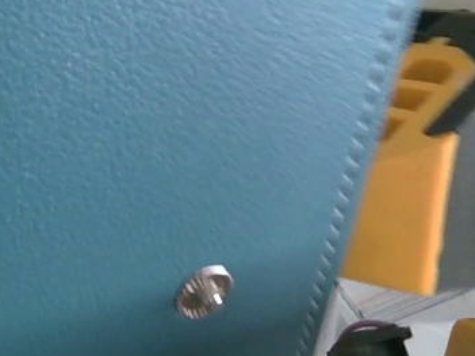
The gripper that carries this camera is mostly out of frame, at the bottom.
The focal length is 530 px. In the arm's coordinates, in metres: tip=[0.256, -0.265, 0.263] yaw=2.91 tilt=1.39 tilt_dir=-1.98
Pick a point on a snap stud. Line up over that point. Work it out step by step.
Snap stud: at (205, 294)
Spot straight below the gripper: (176, 347)
Gap right in the picture: about -0.015 m, after correcting for the viewing angle (in raw pixels, the point is right of the landing spot)
Gap up in the picture: about -0.007 m, after correcting for the viewing angle (in raw pixels, the point is above the landing spot)
Picture right, in the arm's axes = (cos(yaw), sin(yaw)) = (cos(2.91), sin(2.91)) = (-0.973, 0.230)
Picture up, in the arm's axes = (-sin(yaw), cos(yaw)) = (-0.230, -0.973)
Move = gap right * picture right + gap up * picture up = -0.015 * (-0.973, 0.230) + (-0.007) * (-0.230, -0.973) = (0.016, 0.003) m
New position = tip + move = (0.256, -0.265) + (0.016, 0.003) = (0.272, -0.262) m
Length of the move = sqrt(0.016^2 + 0.003^2) = 0.016 m
Lined up before the move (within 0.02 m)? 0.016 < 0.02, so yes
